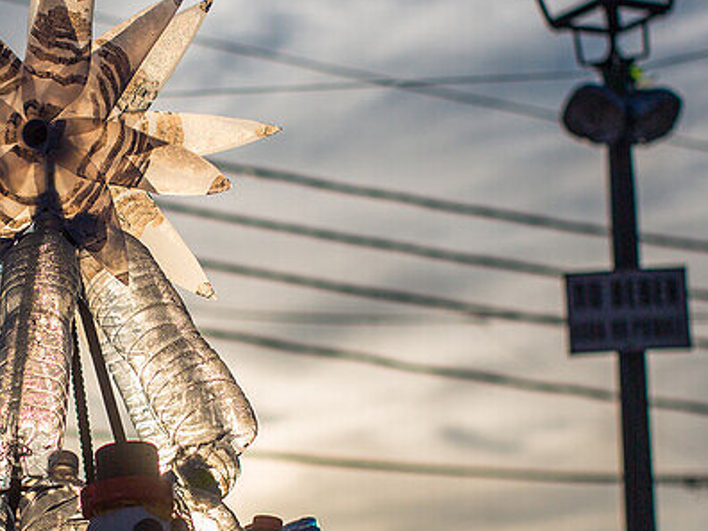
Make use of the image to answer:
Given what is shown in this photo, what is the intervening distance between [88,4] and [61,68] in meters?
0.25

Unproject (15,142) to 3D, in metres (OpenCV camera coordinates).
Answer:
(-1.06, -0.39, 5.88)

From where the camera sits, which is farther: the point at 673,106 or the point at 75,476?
the point at 673,106

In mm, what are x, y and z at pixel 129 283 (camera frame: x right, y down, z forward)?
(-703, 55, 5904)

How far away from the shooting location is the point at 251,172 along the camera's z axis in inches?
620

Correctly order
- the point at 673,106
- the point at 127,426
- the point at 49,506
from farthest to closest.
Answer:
the point at 673,106
the point at 127,426
the point at 49,506

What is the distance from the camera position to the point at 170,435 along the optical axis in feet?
18.7

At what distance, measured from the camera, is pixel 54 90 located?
586 centimetres

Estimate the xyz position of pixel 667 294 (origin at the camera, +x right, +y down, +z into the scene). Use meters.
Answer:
(1.60, 0.15, 10.05)

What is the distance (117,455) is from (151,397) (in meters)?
0.70

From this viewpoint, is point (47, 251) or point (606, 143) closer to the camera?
point (47, 251)

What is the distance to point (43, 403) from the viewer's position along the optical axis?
5537mm

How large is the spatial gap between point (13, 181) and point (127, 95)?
1.55ft

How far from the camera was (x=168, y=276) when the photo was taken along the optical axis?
636 centimetres

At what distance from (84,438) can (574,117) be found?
5096 mm

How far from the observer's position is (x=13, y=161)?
5.90 meters

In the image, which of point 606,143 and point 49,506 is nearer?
point 49,506

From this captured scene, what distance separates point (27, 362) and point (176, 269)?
95 centimetres

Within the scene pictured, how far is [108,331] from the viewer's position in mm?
6020

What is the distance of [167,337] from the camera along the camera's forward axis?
5806 mm

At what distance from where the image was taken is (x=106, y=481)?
5049mm

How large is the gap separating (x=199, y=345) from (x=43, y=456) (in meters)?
0.61

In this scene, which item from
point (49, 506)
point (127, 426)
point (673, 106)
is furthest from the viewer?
point (673, 106)
